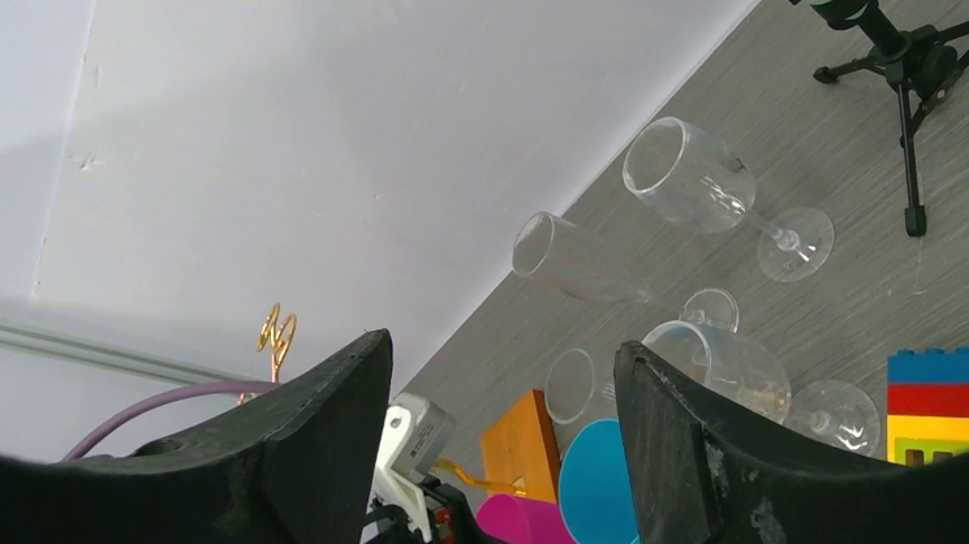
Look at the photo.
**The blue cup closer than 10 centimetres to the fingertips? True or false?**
false

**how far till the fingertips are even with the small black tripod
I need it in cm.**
roughly 28 centimetres

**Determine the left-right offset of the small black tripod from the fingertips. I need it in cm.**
27 centimetres right

